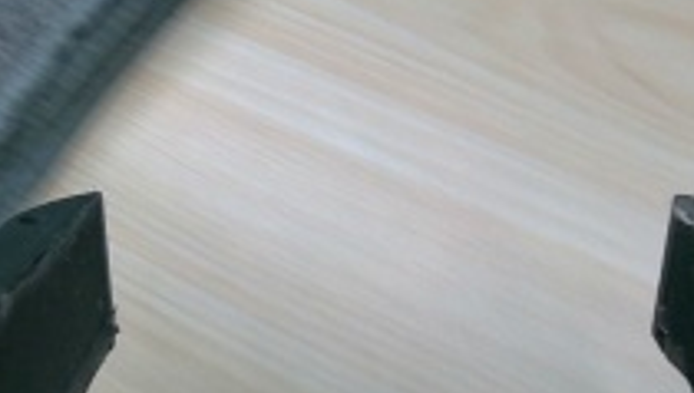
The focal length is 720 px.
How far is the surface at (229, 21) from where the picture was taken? It's roughly 190mm from the lens.
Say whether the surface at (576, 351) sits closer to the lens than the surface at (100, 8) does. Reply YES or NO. YES
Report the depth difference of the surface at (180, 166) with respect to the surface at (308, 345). 23mm farther.
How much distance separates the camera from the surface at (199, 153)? About 166mm from the camera.
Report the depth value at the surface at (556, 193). Looks like 162mm.
